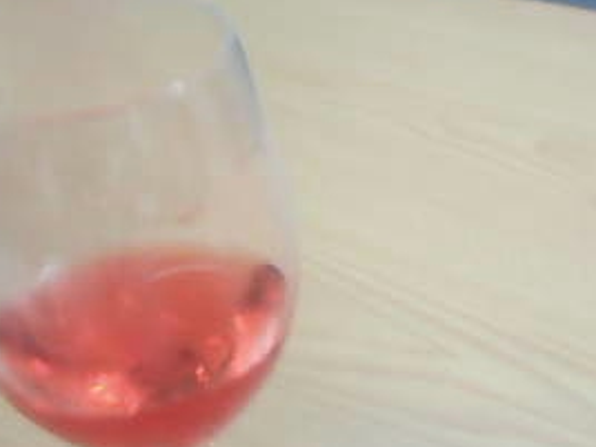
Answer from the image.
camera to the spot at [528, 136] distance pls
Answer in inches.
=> 22.9 inches
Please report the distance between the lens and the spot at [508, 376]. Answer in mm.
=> 415 millimetres
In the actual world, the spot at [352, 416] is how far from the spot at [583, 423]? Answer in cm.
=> 9.1 centimetres
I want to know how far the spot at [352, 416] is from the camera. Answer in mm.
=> 405 millimetres
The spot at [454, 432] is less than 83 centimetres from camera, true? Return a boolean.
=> true
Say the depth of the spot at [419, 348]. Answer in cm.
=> 43.6 centimetres
